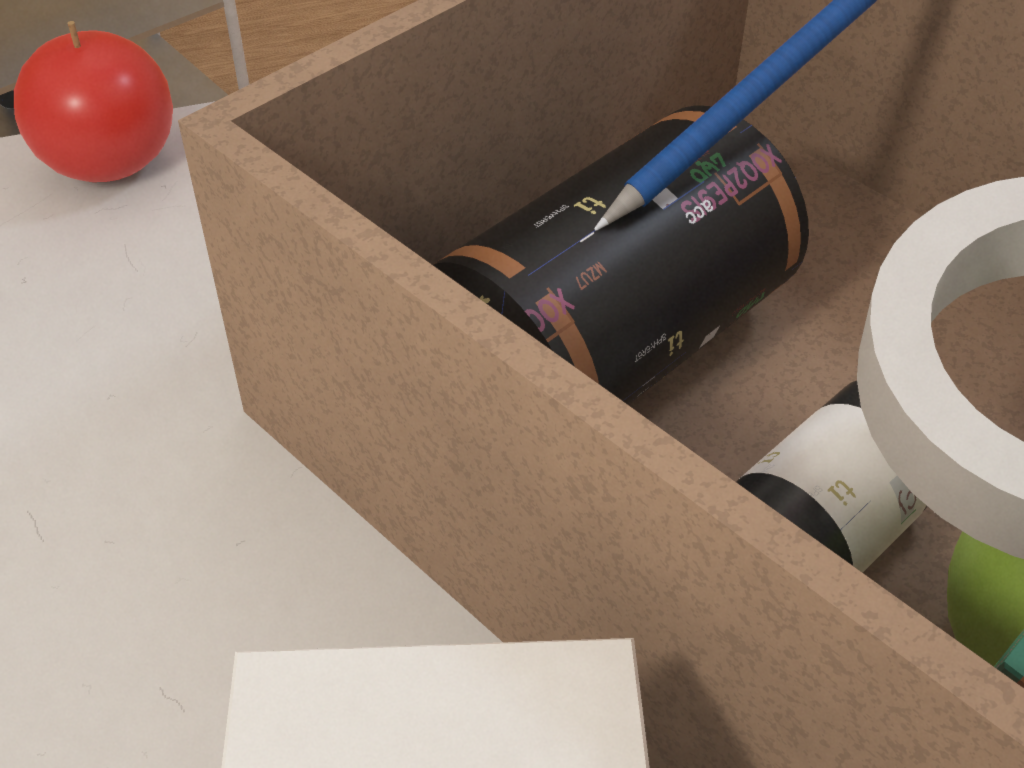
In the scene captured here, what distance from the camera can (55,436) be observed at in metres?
0.433

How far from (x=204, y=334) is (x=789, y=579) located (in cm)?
27.5

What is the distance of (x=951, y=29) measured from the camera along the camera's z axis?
454 millimetres

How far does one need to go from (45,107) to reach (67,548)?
179 millimetres

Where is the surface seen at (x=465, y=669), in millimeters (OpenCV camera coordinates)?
(-10, 62, 279)

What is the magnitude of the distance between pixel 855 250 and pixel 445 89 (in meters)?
0.178

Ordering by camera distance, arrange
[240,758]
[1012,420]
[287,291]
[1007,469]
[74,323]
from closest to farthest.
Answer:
1. [240,758]
2. [1007,469]
3. [287,291]
4. [1012,420]
5. [74,323]

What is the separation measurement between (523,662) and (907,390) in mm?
112

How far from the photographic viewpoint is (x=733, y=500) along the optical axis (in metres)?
0.265

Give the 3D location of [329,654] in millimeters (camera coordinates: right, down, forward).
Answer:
(-40, 59, 282)

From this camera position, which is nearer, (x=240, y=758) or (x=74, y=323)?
(x=240, y=758)

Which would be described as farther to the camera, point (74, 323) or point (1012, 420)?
point (74, 323)

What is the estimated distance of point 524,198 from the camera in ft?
1.559

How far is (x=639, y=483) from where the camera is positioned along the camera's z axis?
0.277 meters

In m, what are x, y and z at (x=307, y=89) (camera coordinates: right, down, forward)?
(-0.058, -0.084, 0.367)

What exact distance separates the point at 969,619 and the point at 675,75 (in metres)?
0.254

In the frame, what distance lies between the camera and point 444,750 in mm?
266

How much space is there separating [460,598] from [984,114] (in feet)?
0.839

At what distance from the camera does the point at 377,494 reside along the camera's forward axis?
15.40 inches

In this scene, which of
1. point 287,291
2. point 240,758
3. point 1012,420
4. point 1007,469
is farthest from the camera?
point 1012,420

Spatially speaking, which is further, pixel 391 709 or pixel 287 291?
pixel 287 291

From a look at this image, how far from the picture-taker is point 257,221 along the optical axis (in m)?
0.350

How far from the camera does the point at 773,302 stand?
47.4cm
